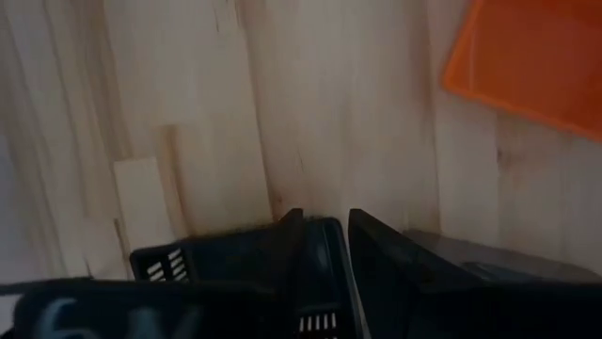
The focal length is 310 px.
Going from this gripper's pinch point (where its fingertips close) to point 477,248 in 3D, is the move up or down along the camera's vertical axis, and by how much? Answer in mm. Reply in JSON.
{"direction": "down", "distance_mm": 43}

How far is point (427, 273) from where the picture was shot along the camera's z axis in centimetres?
6.3

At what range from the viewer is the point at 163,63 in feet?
0.812

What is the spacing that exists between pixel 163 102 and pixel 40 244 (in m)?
0.184

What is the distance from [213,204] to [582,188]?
11.95 inches

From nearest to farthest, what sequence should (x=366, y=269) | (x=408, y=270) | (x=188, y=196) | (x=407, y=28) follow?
(x=408, y=270) → (x=366, y=269) → (x=407, y=28) → (x=188, y=196)

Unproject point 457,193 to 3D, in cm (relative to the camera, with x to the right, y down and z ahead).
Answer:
(12.7, 1.7, 24.9)

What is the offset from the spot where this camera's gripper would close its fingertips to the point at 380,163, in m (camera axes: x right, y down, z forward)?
(0.053, -0.027, 0.140)

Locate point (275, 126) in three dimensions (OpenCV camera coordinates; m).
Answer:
(-0.023, -0.038, 0.250)

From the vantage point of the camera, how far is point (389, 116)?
24.2 cm

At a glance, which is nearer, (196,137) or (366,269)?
(366,269)

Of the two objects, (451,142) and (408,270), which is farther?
(451,142)

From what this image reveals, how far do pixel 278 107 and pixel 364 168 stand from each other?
85 millimetres

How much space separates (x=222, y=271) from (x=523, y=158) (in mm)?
270

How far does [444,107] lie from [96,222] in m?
0.318

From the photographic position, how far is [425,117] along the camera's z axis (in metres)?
0.241

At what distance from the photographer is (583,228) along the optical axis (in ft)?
0.811

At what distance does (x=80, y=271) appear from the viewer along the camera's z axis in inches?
11.25

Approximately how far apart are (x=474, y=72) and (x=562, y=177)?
0.112 metres

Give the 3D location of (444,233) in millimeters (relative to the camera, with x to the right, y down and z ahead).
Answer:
(119, 51, 256)

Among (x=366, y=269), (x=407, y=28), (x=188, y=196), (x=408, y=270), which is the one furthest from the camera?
(x=188, y=196)

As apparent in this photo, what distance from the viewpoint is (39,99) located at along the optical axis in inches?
10.24

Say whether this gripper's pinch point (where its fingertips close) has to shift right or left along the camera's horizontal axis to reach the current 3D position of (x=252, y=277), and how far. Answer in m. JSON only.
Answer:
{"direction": "left", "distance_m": 0.020}

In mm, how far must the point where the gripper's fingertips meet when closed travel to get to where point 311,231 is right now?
152

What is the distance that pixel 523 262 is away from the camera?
24.2 cm

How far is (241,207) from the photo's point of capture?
264 mm
